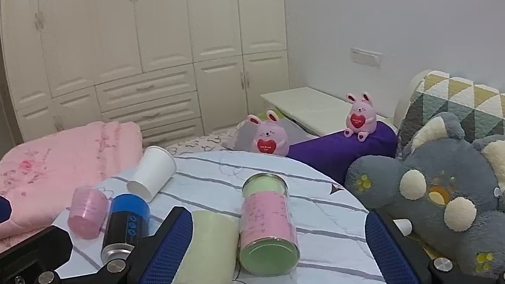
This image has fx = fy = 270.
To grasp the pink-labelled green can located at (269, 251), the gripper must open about 59 mm.
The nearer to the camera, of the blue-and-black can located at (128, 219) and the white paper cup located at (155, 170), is the blue-and-black can.
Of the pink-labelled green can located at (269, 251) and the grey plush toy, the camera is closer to the pink-labelled green can.
